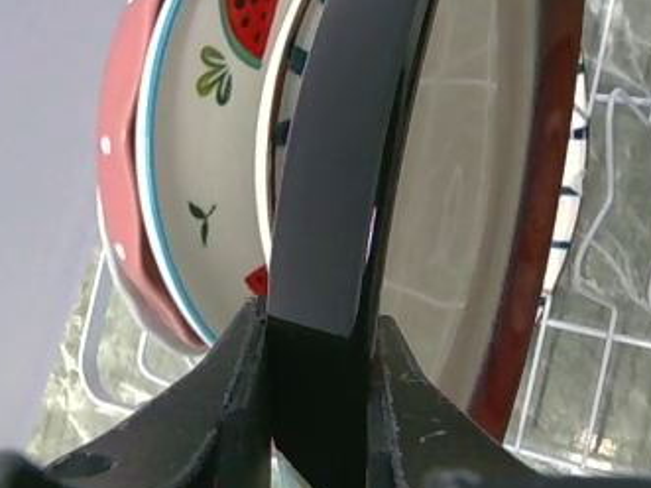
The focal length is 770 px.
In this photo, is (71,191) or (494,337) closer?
(494,337)

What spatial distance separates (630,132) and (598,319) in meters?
0.094

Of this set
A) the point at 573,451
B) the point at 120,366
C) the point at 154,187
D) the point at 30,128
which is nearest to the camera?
the point at 154,187

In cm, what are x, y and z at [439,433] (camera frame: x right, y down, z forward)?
(1.3, 2.1, 8.7)

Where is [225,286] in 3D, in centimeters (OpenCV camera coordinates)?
(-3.7, 1.6, 29.1)

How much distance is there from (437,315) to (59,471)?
0.179 metres

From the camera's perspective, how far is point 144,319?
12.54 inches

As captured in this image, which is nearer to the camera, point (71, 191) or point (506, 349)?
point (506, 349)

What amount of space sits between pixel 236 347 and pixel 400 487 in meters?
0.055

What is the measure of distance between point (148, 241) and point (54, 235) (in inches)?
9.65

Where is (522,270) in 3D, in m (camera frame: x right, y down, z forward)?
(0.071, 0.010, 0.275)

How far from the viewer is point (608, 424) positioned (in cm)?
36.3

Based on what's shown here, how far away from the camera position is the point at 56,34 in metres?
0.451

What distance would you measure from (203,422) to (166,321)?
0.224 metres

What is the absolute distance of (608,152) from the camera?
378mm

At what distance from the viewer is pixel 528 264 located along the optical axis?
275mm

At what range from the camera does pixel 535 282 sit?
10.92 inches

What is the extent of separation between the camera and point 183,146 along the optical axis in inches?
10.60

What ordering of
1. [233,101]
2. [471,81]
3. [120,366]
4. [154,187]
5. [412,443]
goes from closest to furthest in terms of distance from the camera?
1. [412,443]
2. [471,81]
3. [154,187]
4. [233,101]
5. [120,366]

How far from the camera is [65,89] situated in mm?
469

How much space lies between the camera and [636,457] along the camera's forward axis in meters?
0.357

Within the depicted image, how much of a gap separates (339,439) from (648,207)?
11.81 inches

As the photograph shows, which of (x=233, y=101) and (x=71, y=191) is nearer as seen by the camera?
(x=233, y=101)
